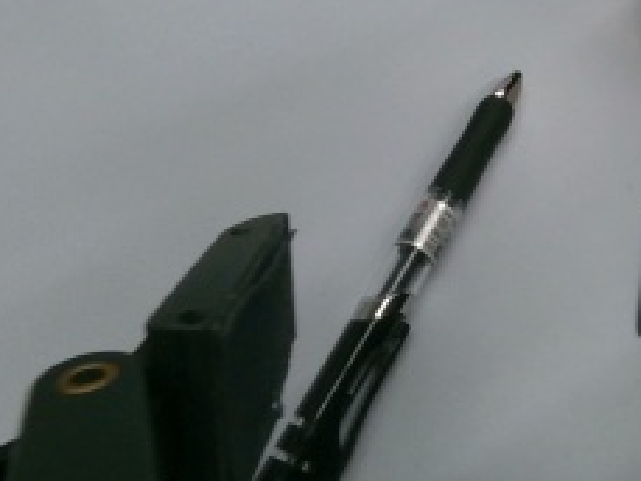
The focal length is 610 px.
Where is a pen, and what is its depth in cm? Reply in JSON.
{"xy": [300, 468], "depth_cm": 12.8}
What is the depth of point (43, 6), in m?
0.200
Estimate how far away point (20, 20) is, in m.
0.196
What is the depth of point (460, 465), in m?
0.140
